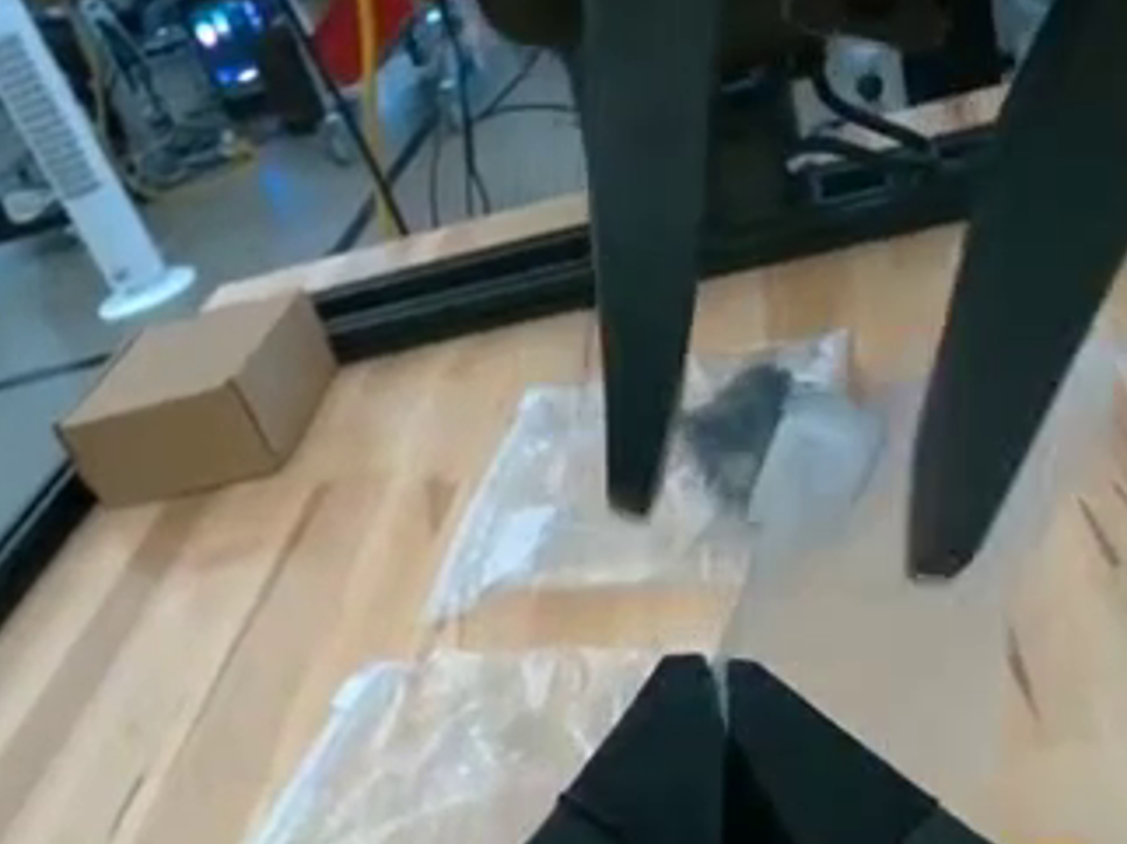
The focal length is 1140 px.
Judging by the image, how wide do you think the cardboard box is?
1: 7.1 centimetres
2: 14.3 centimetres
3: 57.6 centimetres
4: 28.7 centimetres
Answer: 2: 14.3 centimetres
